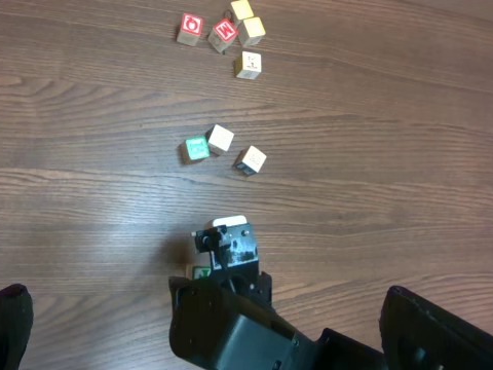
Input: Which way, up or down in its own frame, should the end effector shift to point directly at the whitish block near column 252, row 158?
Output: down
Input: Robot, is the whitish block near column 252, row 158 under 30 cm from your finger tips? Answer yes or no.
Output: No.
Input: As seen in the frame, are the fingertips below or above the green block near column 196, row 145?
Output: Below.
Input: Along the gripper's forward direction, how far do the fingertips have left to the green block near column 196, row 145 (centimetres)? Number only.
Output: 36.9
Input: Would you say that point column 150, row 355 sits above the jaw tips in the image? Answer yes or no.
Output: No.
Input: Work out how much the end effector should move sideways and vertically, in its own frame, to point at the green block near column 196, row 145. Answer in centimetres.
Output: left by 0.7 / down by 8.1
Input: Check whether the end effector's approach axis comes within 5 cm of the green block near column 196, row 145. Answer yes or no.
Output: No.
